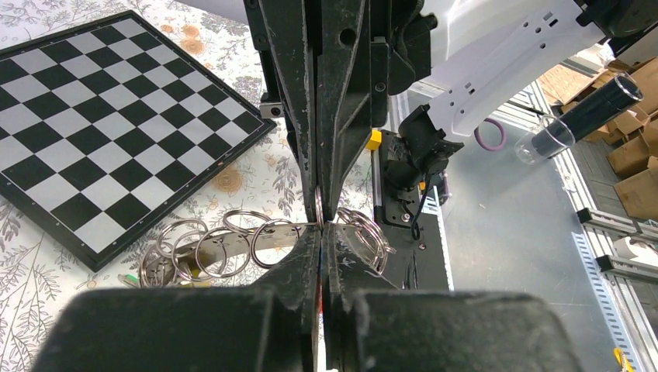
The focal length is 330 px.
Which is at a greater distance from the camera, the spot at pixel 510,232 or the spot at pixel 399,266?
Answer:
the spot at pixel 510,232
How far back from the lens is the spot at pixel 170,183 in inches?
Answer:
around 16.8 inches
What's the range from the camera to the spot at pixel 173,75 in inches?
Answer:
around 20.3 inches
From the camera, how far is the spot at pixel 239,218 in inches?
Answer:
around 18.0 inches
